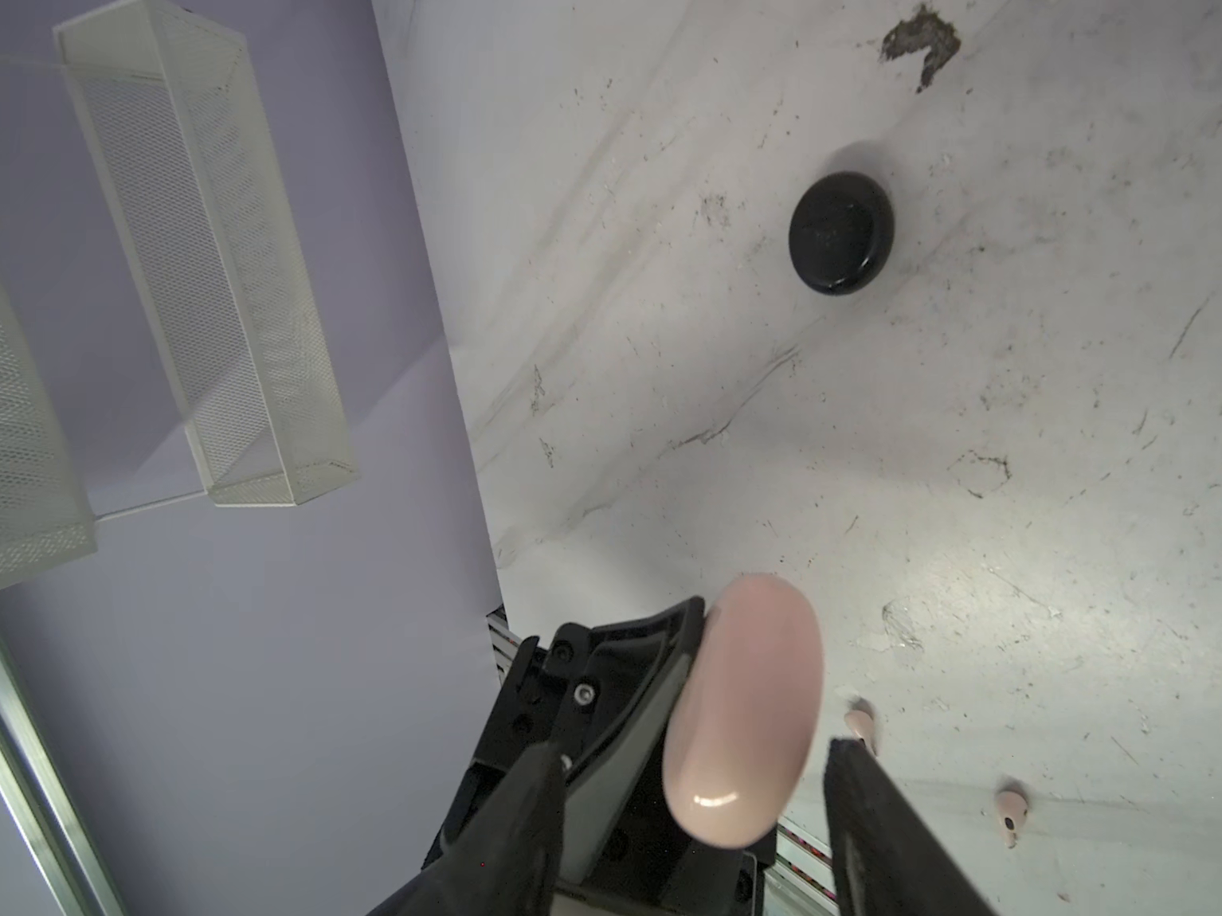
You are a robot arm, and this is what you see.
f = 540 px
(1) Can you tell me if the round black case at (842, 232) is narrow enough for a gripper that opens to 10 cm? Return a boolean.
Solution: True
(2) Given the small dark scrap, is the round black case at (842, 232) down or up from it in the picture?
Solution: Down.
